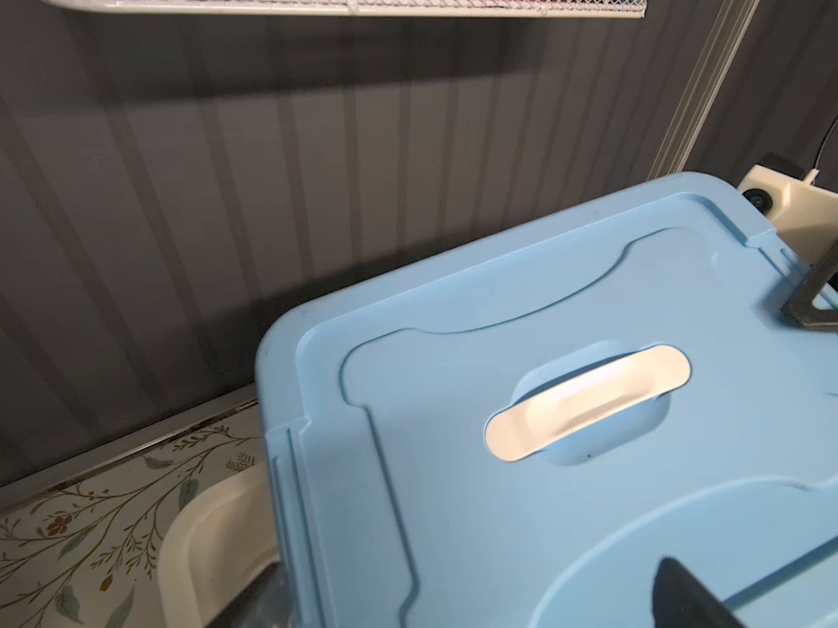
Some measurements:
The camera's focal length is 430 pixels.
**Question:** In the real world, how long is the white handle seen at column 651, row 371? A rough figure will do.
**Answer:** Approximately 12 cm

**Question:** camera to the white handle seen at column 651, row 371 distance pls
A rough figure will do.
**Answer:** Approximately 23 cm

